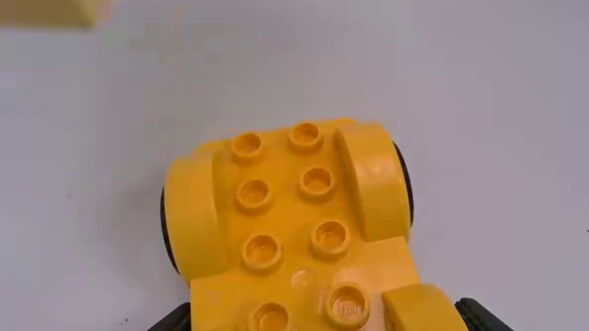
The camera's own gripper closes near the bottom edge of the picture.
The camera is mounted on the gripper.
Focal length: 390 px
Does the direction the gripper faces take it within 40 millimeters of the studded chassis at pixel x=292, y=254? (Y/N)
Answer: Y
